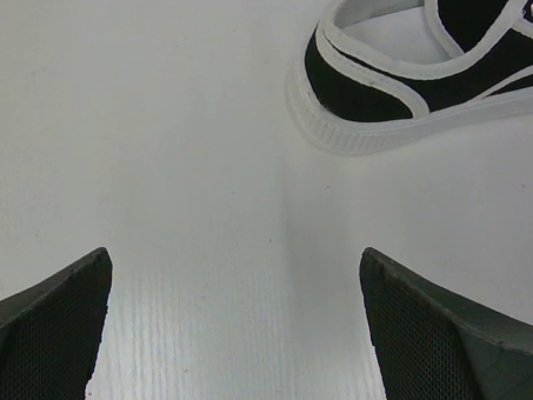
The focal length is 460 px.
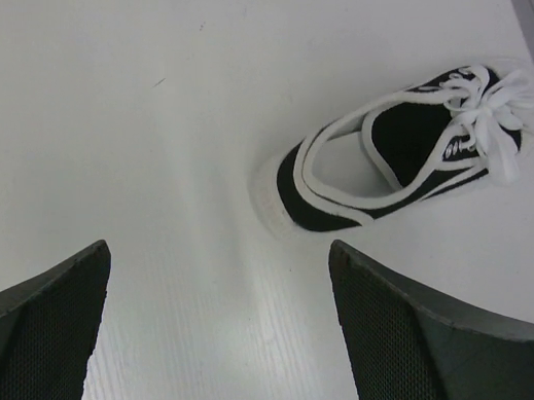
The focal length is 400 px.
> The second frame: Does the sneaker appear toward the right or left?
Right
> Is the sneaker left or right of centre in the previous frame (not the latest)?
Right
